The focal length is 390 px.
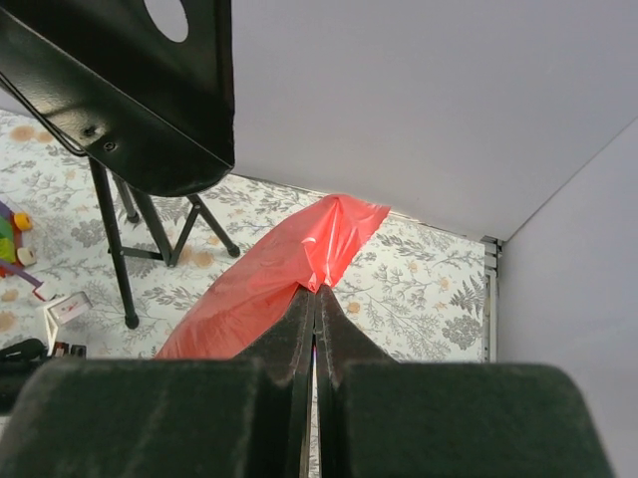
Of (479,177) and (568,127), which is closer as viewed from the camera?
(568,127)

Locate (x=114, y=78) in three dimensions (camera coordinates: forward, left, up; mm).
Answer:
(189, 100, 81)

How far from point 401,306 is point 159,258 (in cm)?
38.1

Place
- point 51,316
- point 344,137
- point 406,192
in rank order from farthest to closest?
1. point 406,192
2. point 344,137
3. point 51,316

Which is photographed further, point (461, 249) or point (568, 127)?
point (461, 249)

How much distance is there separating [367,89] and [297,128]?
0.14m

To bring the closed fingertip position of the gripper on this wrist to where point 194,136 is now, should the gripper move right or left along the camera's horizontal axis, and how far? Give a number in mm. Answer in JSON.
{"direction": "left", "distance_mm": 57}

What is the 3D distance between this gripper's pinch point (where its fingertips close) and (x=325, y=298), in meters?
0.02

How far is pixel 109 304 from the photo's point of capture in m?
0.57

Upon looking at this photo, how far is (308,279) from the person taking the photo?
0.452ft

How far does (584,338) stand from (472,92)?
33.7 cm

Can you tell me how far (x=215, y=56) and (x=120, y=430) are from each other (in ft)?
0.45

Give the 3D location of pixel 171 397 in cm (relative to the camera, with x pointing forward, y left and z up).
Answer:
(3.2, 1.2, -1.3)

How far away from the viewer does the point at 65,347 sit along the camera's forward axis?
1.445 feet

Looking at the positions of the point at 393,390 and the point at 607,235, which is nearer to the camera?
the point at 393,390

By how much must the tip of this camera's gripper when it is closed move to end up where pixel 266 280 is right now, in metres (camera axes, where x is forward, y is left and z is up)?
(0.000, 0.019, 0.005)

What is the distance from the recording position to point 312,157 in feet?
2.18

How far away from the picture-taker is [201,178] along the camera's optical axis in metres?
0.18

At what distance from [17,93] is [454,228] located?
0.67m

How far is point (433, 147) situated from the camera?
0.59m

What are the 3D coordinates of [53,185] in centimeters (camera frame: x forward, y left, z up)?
(65.6, 45.0, 9.8)

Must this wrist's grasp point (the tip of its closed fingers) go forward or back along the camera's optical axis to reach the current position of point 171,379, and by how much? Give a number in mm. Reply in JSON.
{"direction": "back", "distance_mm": 116}

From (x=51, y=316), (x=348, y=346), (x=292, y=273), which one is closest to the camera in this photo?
(x=348, y=346)

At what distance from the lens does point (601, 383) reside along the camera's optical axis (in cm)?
43.0

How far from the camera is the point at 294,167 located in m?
0.69

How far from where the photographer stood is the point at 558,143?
21.01 inches

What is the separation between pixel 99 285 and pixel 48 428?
24.95 inches
